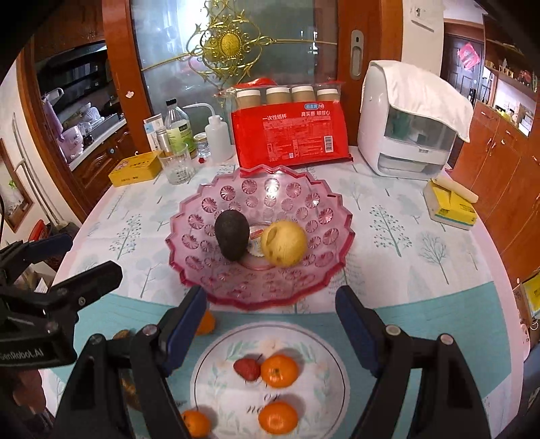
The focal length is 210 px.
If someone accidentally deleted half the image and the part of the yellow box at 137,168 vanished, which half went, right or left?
left
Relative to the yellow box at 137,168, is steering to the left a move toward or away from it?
toward
